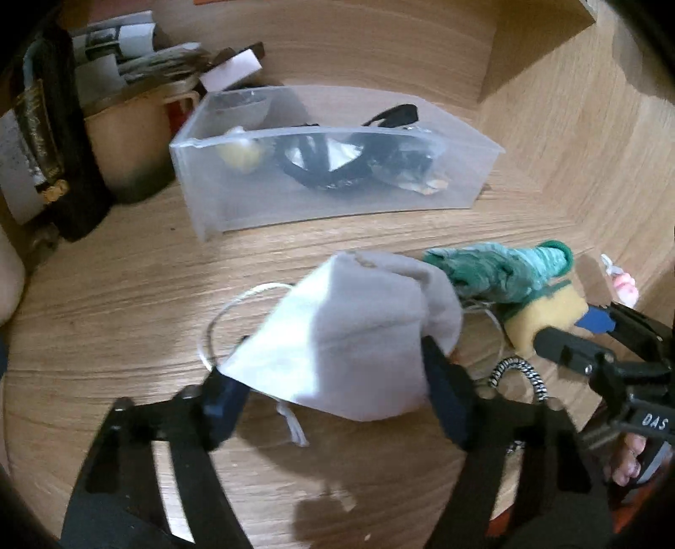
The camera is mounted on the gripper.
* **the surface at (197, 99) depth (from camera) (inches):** 6.8
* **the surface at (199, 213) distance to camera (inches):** 5.9
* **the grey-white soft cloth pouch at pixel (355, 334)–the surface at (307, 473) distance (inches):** 2.7
